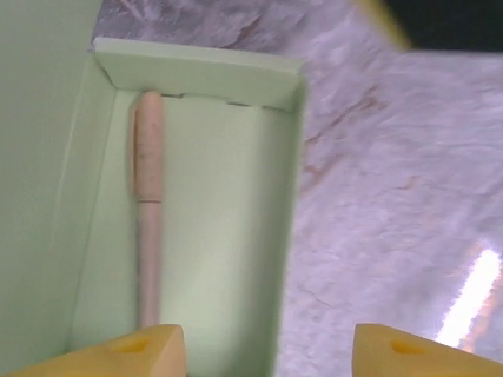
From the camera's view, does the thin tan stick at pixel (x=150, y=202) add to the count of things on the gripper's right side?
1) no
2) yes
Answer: 1)
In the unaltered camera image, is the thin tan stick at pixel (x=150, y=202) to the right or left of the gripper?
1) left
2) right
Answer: 1)
